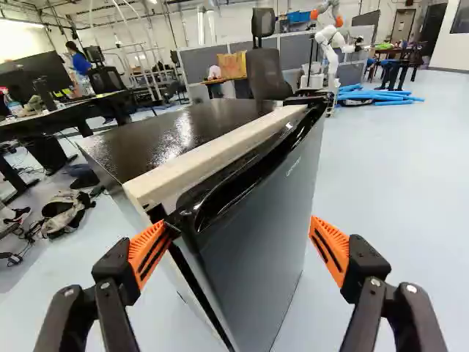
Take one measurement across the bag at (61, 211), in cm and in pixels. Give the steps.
True size ≈ 28.7 cm
Edges: (50, 200), (77, 227)
Size in the image = √((77 - 50)² + (227 - 200)²) = 38 px
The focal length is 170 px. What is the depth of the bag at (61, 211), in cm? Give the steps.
Depth = focal length × true size / size in the image = 170 × 28.7 / 38 = 128.4 cm
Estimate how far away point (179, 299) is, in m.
0.83
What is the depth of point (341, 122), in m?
2.56
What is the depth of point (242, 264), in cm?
25.1
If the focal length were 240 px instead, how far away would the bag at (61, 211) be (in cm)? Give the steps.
Depth = focal length × true size / size in the image = 240 × 28.7 / 38 = 181.3 cm
